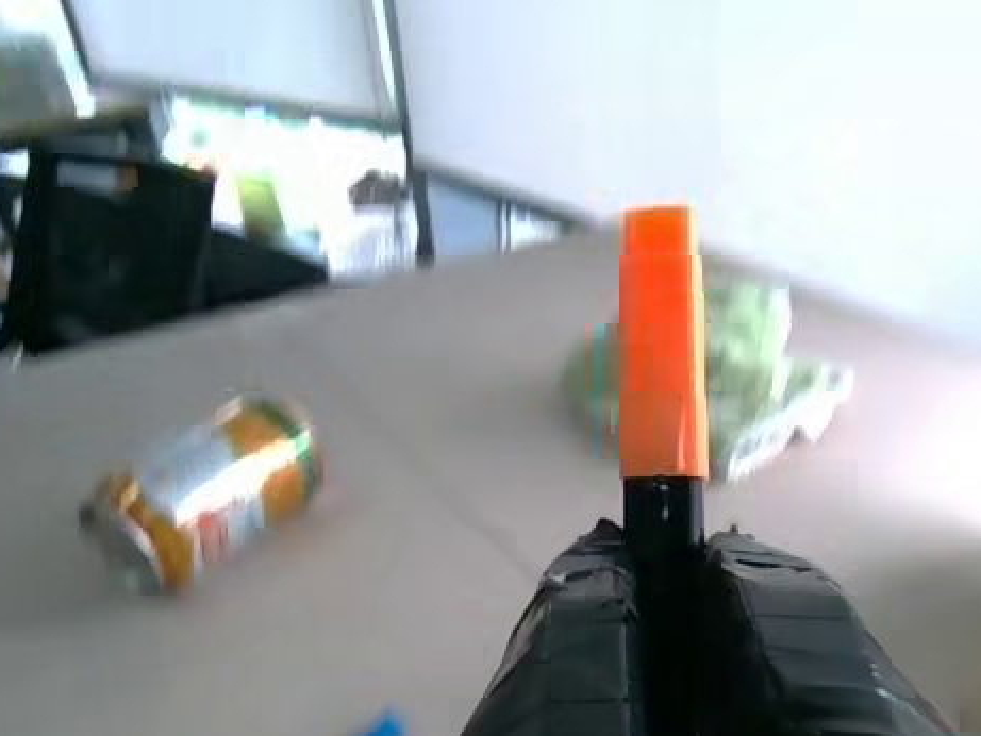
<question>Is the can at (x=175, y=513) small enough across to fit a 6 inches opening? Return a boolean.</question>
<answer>true</answer>
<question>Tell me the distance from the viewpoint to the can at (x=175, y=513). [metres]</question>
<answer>0.394 metres</answer>
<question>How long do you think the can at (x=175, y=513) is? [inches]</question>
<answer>4.7 inches</answer>
